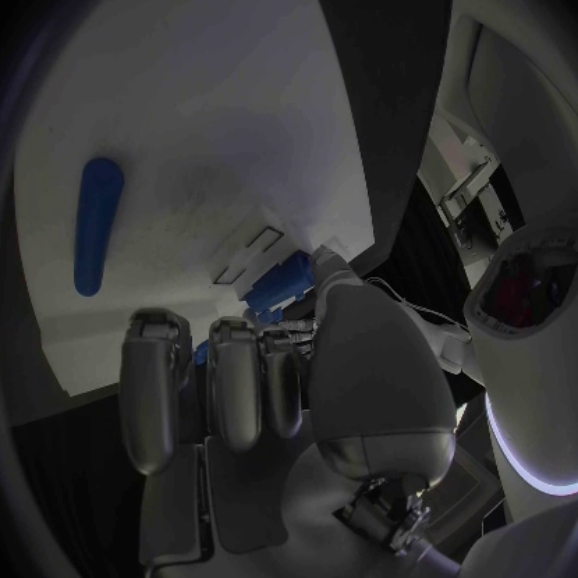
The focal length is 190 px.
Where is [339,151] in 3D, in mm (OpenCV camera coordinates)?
(30, -69, 103)

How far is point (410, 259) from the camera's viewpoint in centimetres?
120.4

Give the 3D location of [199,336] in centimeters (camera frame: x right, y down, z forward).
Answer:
(-12.5, 5.1, 24.2)

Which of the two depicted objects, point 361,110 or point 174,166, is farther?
point 361,110

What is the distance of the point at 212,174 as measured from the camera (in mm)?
76

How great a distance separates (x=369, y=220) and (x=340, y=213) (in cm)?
8.1

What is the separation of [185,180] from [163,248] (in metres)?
0.039

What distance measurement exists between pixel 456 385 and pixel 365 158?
63.96 inches

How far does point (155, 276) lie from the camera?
104mm

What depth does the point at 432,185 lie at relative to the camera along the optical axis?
3.588 ft

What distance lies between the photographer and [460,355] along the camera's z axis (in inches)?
16.39

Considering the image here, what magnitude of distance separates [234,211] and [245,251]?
24 mm

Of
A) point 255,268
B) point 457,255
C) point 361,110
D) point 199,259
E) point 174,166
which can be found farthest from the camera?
point 457,255

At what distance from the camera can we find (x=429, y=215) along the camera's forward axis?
3.603 ft

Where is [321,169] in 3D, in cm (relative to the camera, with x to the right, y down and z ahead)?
(2.0, -6.1, 10.9)

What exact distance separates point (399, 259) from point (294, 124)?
4.698 feet

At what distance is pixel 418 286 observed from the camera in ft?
3.881

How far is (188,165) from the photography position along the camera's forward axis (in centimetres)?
6.5

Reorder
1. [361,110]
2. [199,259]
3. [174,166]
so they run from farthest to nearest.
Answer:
[199,259] > [361,110] > [174,166]

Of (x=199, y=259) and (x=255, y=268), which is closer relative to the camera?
(x=199, y=259)

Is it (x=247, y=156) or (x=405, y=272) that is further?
(x=405, y=272)

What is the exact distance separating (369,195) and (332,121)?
106 mm

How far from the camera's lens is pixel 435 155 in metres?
0.938
